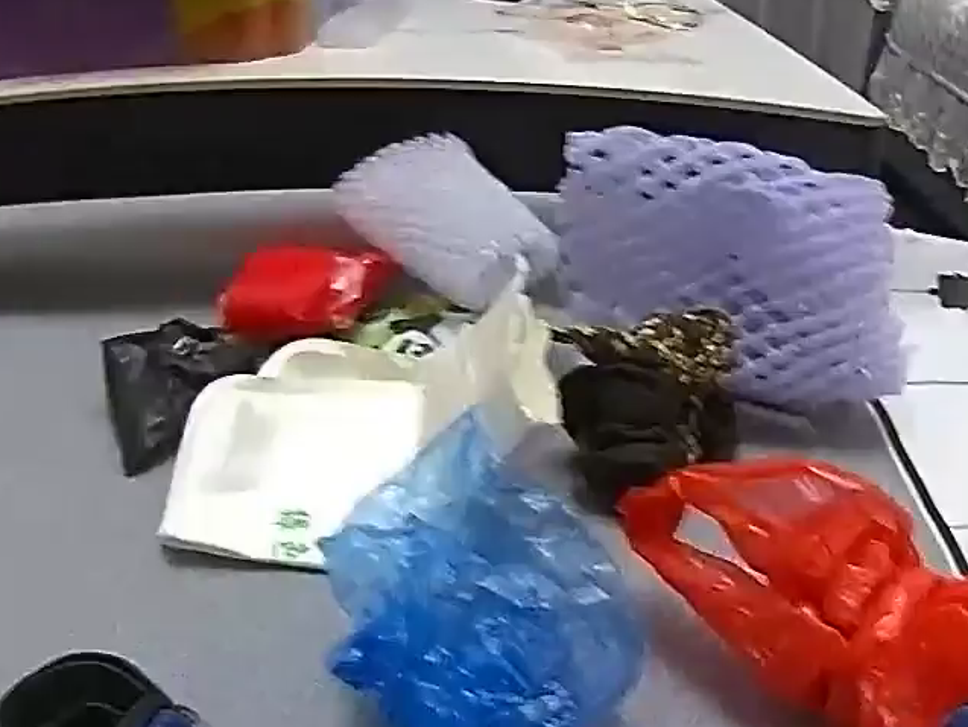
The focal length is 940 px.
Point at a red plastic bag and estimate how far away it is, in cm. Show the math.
Pixel: (289, 289)
Endpoints: (222, 294), (373, 294)
Size in the image = 373 − 222 = 151 px
Real size ≈ 5.6 cm
Depth = focal length × real size / size in the image = 940 × 5.6 / 151 = 34.9 cm
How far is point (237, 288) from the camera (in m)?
0.321
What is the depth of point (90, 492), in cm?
25.8
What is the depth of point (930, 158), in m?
1.460
